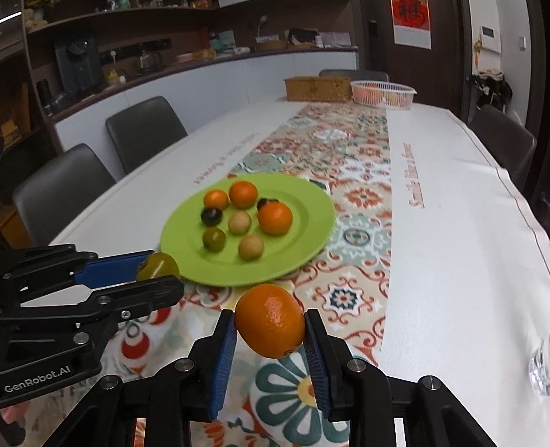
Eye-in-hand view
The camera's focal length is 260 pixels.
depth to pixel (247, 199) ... 13.5 inches
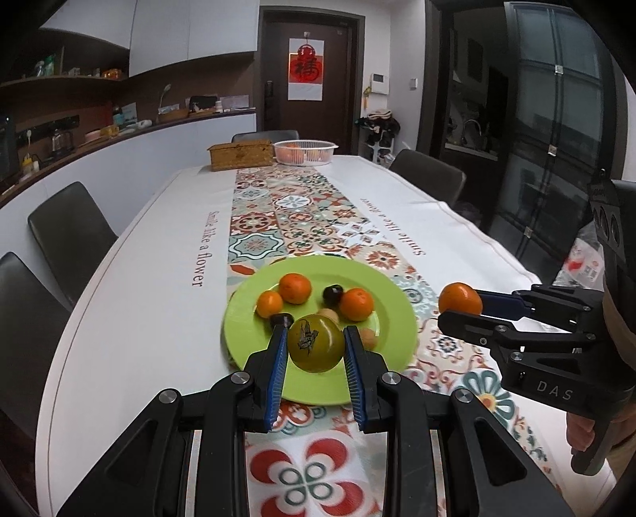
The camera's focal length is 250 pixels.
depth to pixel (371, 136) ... 75.8 inches
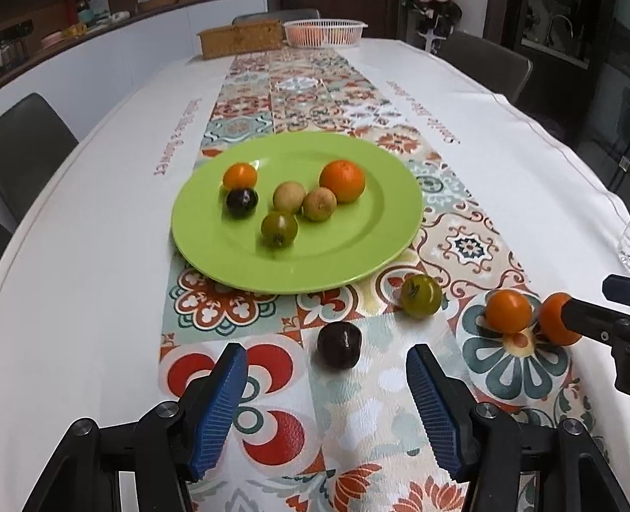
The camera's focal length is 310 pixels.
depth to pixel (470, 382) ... 6.6 inches
